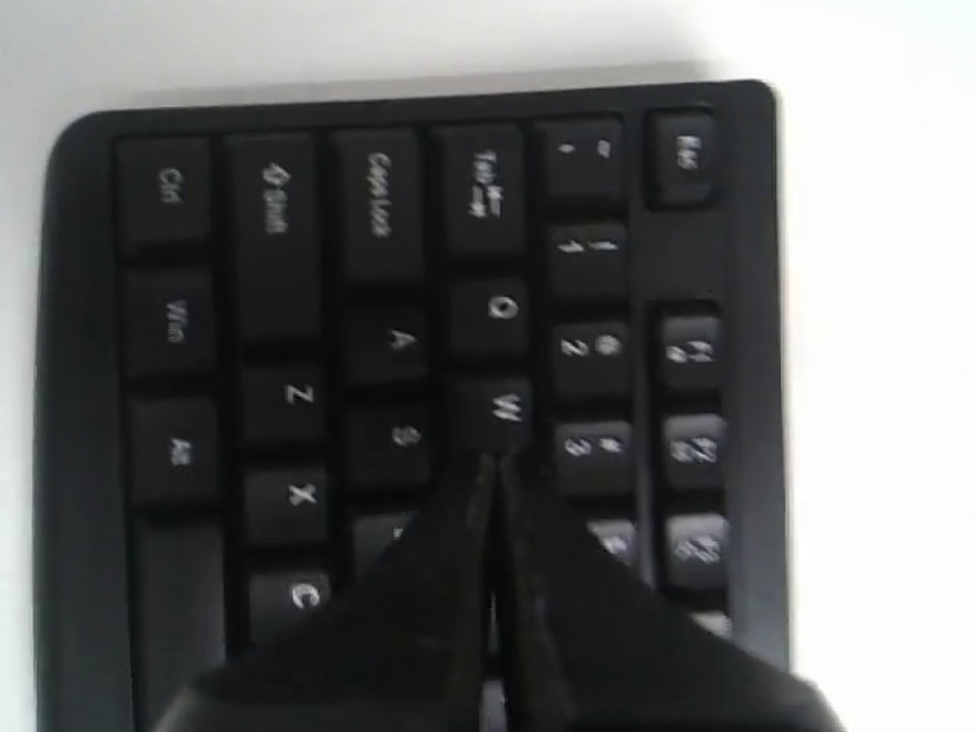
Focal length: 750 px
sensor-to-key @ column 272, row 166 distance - 138 millimetres
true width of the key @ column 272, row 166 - 16 millimetres
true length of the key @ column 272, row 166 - 38 millimetres
